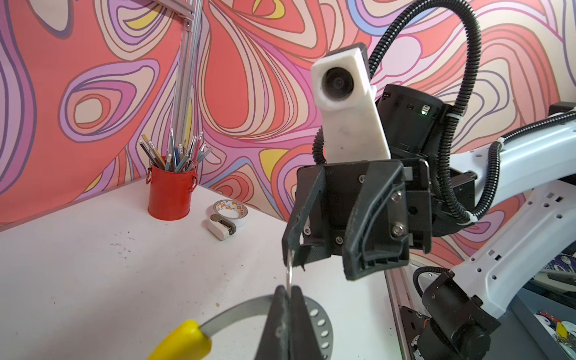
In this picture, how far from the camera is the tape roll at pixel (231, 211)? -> 62.1 cm
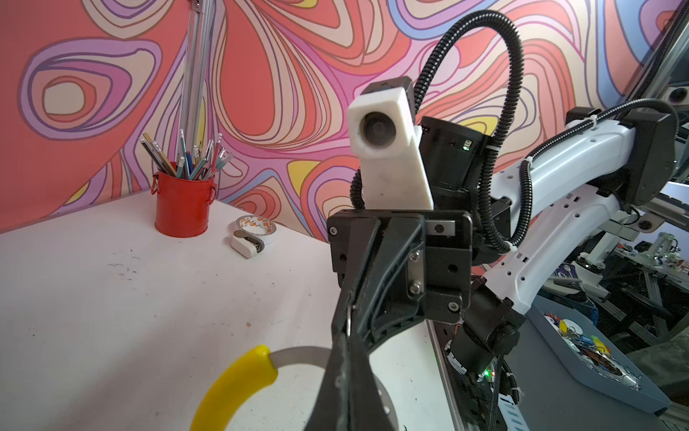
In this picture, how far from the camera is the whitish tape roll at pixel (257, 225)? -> 58.1 cm
